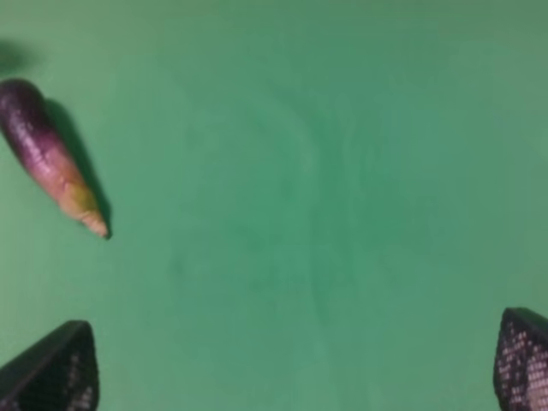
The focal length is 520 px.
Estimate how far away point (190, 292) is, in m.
0.38
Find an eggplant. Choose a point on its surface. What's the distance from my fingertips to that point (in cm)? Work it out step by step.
Where the fingertips would meet: at (286, 336), depth ≈ 12.0 cm
Eggplant: at (47, 155), depth ≈ 40.2 cm
Forward = object depth − fingertip depth = 40.2 − 12.0 = 28.2 cm
Right of the fingertips ≈ -17.7 cm
Down from the fingertips ≈ -6.9 cm
Distance = √(forward² + right² + down²) = √(28.2² + (-17.7)² + (-6.9)²) = 34.0 cm
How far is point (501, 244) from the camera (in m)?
0.39
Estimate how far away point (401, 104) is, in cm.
46.5
